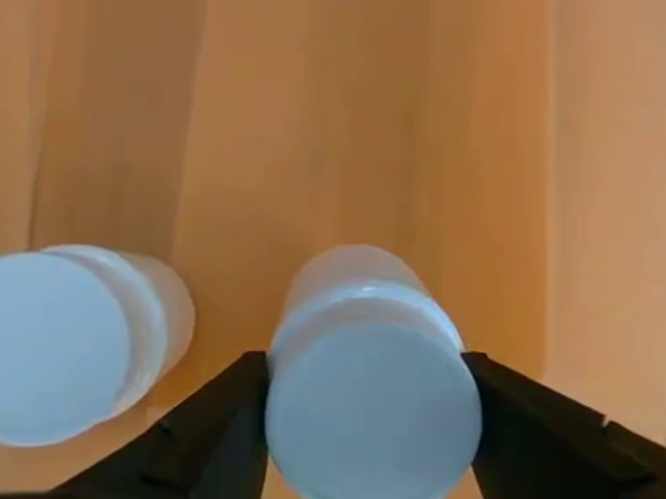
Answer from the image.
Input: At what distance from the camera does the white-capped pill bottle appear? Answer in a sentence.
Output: It's 8.5 cm away.
